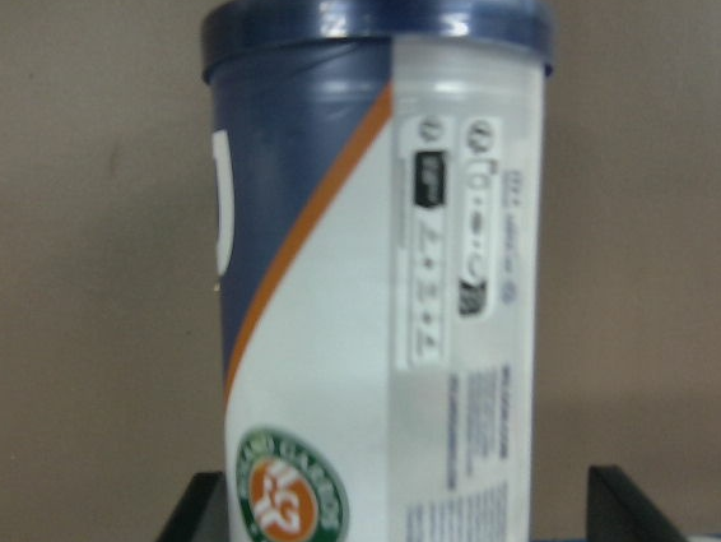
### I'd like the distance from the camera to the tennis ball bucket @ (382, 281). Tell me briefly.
The tennis ball bucket @ (382, 281) sits 4.1 inches from the camera.

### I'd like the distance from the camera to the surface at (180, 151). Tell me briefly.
The surface at (180, 151) sits 7.0 inches from the camera.

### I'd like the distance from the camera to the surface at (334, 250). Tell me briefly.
The surface at (334, 250) sits 4.2 inches from the camera.

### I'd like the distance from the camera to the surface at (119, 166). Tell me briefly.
The surface at (119, 166) sits 7.0 inches from the camera.

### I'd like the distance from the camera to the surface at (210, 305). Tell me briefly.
The surface at (210, 305) sits 7.2 inches from the camera.

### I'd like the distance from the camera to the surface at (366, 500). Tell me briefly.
The surface at (366, 500) sits 4.3 inches from the camera.

